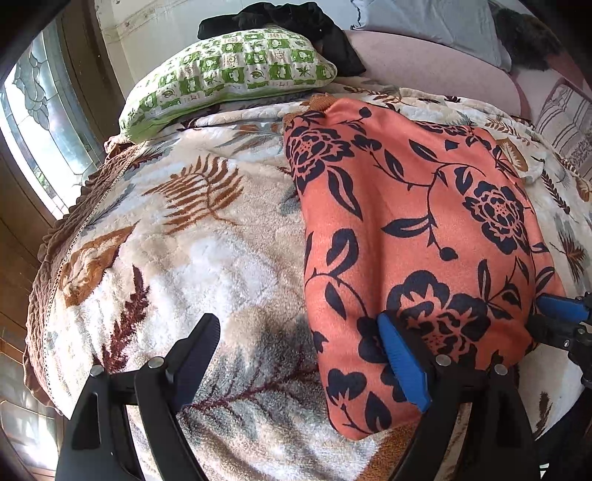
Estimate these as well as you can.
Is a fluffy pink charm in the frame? no
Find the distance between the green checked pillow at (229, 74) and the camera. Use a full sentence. The camera is separated from the green checked pillow at (229, 74) by 0.333 meters.
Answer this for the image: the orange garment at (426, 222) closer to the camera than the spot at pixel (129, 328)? yes
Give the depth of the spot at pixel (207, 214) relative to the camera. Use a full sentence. Looking through the camera, the spot at pixel (207, 214) is about 0.213 meters away.
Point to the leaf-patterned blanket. (185, 258)
